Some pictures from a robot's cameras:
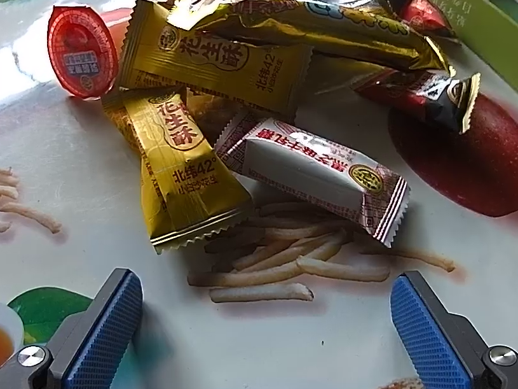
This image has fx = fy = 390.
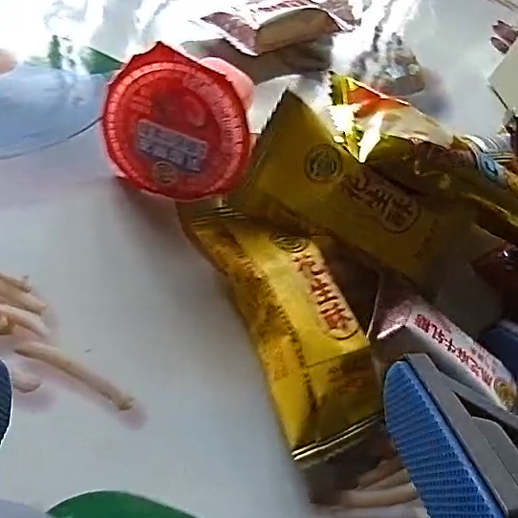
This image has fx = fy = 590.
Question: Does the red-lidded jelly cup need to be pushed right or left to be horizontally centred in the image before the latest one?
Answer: Right.

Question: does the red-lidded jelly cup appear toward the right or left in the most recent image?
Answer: Left.

